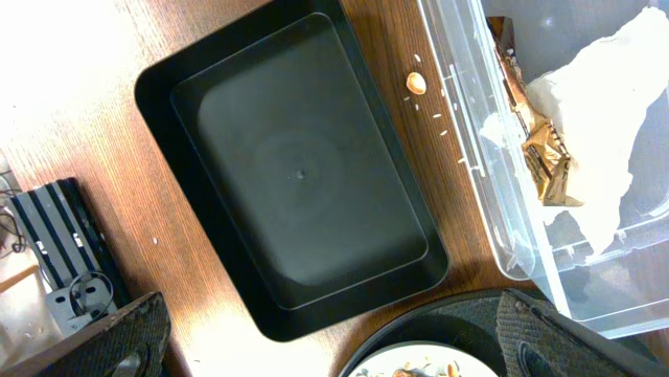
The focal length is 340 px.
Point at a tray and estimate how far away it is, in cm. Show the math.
Location: (261, 105)
Edges: (225, 27), (361, 312)
Size in the image = sqrt((361 - 225)**2 + (312 - 27)**2) = 316 px
Actual size ~ 27.3 cm
Depth = focal length * actual size / size in the image = 340 * 27.3 / 316 = 29.4 cm
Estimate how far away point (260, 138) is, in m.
0.32
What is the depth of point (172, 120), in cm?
31.6
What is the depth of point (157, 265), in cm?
35.5
